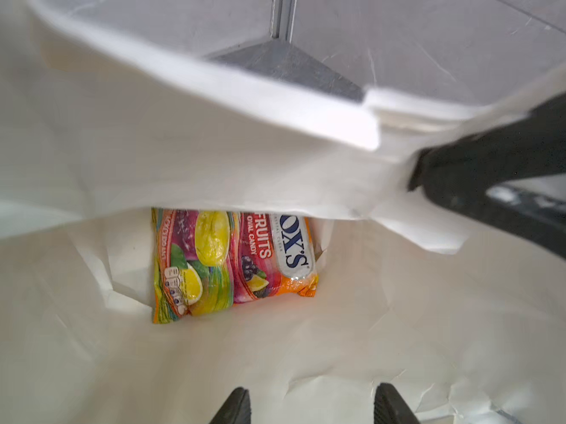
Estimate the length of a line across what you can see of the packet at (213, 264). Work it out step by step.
Physical span ≈ 13.8 cm
Edge pixels: (154, 265), (314, 264)
Span in pixels = √((314 - 154)² + (265 - 264)²) = 160 px
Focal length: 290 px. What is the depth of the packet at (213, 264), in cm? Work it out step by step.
Distance from the camera = focal length × physical span / span in pixels = 290 × 13.8 / 160 = 25.0 cm
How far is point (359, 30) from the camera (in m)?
0.562
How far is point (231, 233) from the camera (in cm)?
24.8
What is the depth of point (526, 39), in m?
0.436
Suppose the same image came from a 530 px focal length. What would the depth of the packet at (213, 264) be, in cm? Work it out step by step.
Distance from the camera = focal length × physical span / span in pixels = 530 × 13.8 / 160 = 45.7 cm
